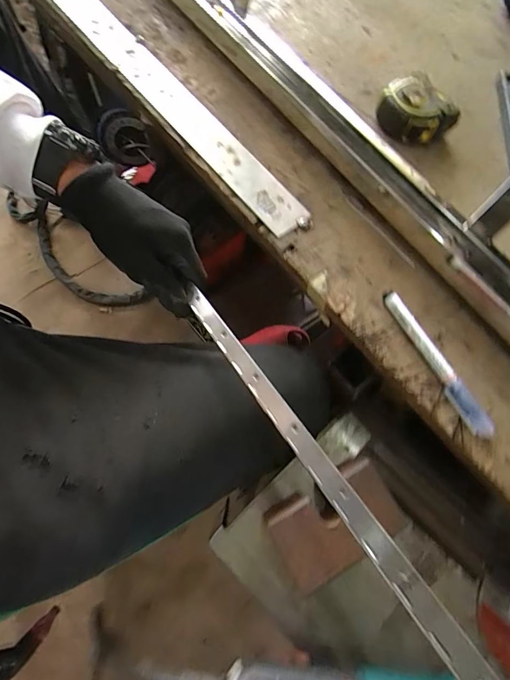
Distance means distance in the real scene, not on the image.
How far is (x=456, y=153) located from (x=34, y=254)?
1194 millimetres

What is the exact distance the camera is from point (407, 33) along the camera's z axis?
0.476 m

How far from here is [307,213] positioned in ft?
1.212

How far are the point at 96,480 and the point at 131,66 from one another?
461 mm

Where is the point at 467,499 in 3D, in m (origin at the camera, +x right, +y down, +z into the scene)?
(0.214, 0.160, 0.382)

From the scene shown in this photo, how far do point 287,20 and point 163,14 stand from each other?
6.36 inches

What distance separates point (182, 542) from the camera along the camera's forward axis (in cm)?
95.5

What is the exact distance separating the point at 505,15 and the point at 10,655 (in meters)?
1.021

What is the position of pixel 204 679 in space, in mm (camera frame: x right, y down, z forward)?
(-37, 250, 282)

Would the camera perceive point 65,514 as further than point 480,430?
No

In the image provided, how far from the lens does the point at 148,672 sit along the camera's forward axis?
279mm

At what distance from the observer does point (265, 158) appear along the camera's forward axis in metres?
0.388

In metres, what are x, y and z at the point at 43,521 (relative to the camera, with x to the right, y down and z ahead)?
(-0.148, 0.126, 0.261)

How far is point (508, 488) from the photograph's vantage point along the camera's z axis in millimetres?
290

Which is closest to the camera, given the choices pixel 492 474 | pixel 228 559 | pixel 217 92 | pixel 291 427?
pixel 291 427

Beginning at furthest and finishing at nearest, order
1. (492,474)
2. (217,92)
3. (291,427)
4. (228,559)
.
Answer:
1. (217,92)
2. (228,559)
3. (492,474)
4. (291,427)

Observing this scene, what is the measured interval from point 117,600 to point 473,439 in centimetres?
91.3

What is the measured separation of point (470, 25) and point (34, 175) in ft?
2.015

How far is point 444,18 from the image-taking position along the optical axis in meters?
0.503

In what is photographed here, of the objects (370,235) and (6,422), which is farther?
(370,235)

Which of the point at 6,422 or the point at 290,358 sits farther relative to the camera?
the point at 290,358

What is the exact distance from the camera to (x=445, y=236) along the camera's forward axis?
0.334 meters

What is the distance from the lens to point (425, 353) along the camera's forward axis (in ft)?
1.046
